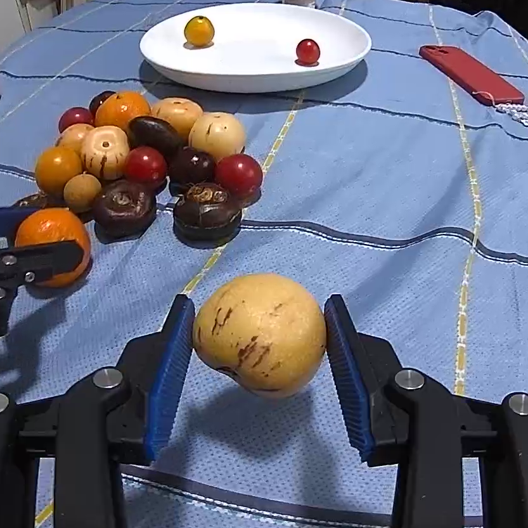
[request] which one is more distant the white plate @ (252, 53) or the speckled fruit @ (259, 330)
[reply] The white plate lies farther out.
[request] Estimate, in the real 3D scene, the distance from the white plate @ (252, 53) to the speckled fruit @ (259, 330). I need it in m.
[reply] Best guess: 0.390 meters.
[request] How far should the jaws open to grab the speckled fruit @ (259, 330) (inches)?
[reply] It measures about 1.5 inches.
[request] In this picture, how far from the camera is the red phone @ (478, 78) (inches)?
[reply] Depth: 15.4 inches.
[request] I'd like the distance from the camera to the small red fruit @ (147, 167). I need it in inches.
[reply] The small red fruit @ (147, 167) sits about 10.0 inches away.
